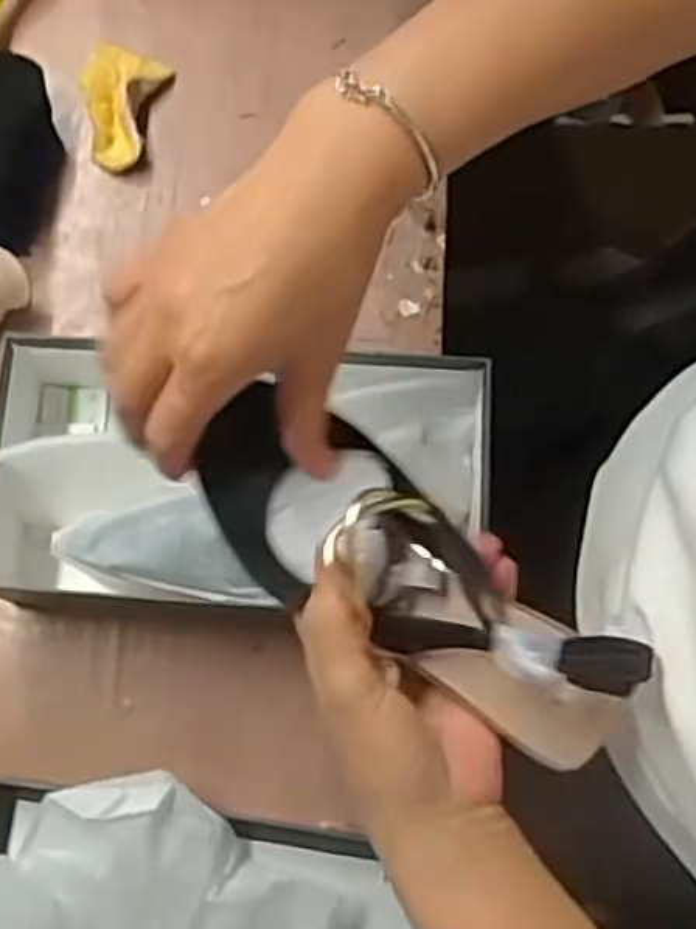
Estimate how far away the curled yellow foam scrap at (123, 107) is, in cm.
71.1
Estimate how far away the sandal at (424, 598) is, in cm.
38.5
